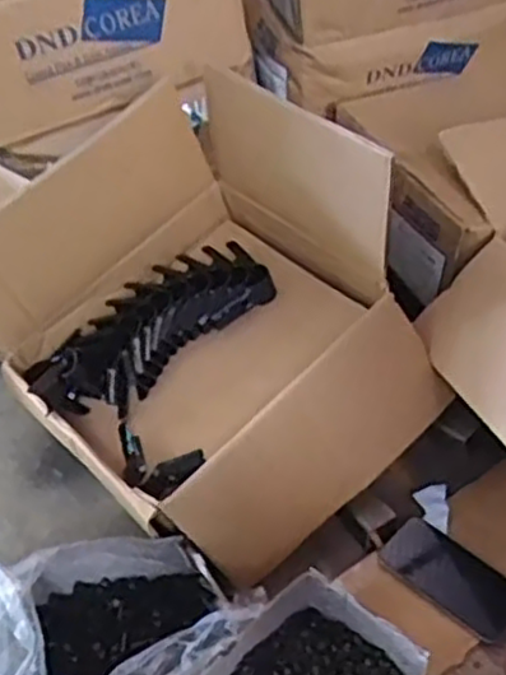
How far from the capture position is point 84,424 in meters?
0.90

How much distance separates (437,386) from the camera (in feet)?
2.73

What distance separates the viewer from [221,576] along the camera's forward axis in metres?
0.78

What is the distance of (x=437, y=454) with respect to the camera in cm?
88.0

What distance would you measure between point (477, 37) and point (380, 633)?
758 millimetres

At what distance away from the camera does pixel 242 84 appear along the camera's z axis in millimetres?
873

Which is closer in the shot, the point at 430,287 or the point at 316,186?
the point at 316,186

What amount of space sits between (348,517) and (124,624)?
0.25 metres

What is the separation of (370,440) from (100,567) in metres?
0.30

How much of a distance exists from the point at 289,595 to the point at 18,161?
57.4cm

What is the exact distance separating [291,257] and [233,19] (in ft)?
0.85

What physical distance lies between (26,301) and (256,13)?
0.49 meters

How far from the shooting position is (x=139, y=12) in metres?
0.92

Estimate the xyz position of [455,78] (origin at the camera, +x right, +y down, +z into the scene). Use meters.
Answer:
(0.263, -0.329, 1.096)

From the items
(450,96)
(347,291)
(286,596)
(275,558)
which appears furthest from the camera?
(450,96)

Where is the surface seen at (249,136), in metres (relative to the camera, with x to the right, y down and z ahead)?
(-0.001, -0.208, 0.916)

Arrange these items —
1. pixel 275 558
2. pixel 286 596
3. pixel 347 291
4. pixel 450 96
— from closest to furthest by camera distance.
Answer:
pixel 286 596
pixel 275 558
pixel 347 291
pixel 450 96

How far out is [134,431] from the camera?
0.88 metres

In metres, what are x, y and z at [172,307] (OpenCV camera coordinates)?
(-0.086, -0.030, 0.923)

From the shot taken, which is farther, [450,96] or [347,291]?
[450,96]

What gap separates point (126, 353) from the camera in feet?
2.98

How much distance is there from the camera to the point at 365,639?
72.2 centimetres

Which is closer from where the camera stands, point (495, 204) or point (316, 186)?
point (316, 186)
